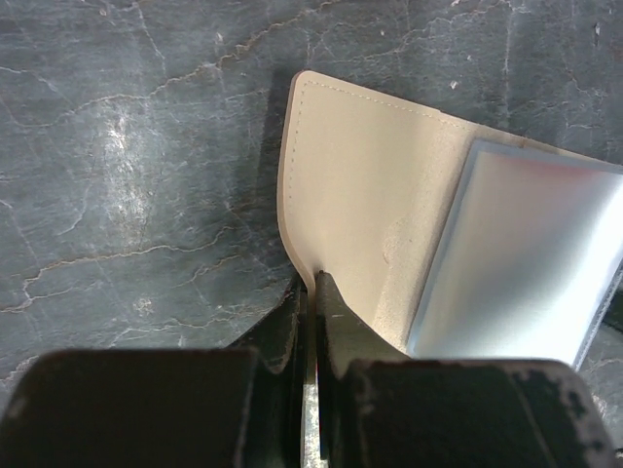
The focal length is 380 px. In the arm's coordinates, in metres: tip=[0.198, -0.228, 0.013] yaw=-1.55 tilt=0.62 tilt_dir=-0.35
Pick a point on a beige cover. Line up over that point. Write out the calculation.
Beige cover: at (371, 165)
Spot straight below the gripper: (310, 283)
Error right in the image ~ 0.023 m
Error up in the image ~ 0.046 m
Image right, in the arm's axes = (cos(yaw), sin(yaw)) = (cos(-1.55), sin(-1.55)) = (0.021, -1.000)
Image up, in the arm's axes = (-sin(yaw), cos(yaw)) = (1.000, 0.021)
Move = error right * image right + error up * image up = 0.023 * (0.021, -1.000) + 0.046 * (1.000, 0.021) = (0.046, -0.022) m
New position = tip + move = (0.198, -0.228) + (0.046, -0.022) = (0.244, -0.250) m
Distance to move = sqrt(0.046**2 + (-0.022)**2) = 0.051 m
Lined up before the move (within 0.02 m)? 0.051 >= 0.02, so no
